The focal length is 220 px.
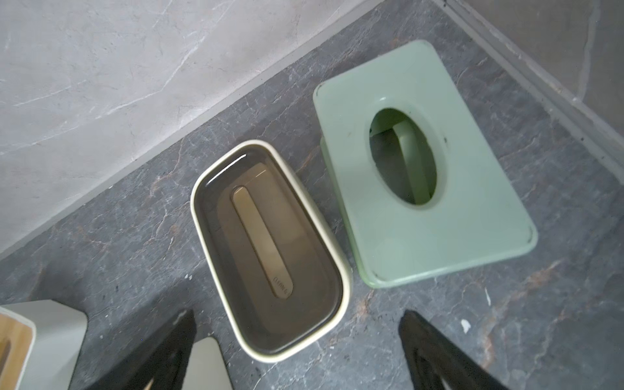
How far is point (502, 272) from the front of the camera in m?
0.214

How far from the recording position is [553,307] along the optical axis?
0.199 m

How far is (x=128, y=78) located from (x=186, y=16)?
11.5 cm

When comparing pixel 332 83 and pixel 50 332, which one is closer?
pixel 332 83

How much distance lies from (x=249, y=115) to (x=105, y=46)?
0.182 metres

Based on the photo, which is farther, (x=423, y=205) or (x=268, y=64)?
(x=268, y=64)

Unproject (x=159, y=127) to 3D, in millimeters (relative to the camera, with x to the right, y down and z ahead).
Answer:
(-246, -110, 381)

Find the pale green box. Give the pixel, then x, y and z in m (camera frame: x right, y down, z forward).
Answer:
(473,220), at (0.116, 0.015, 0.147)

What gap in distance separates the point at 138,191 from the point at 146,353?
15.18 inches

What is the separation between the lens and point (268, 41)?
13.44 inches

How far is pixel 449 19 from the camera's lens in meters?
0.295

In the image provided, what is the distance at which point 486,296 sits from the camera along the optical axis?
213mm

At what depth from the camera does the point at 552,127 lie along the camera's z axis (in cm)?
23.2

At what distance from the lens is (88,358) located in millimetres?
320

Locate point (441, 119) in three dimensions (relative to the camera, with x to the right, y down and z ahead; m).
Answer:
(0.108, -0.055, 0.168)

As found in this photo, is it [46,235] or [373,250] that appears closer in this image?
[373,250]

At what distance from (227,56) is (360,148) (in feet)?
0.899

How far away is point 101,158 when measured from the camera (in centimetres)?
38.5
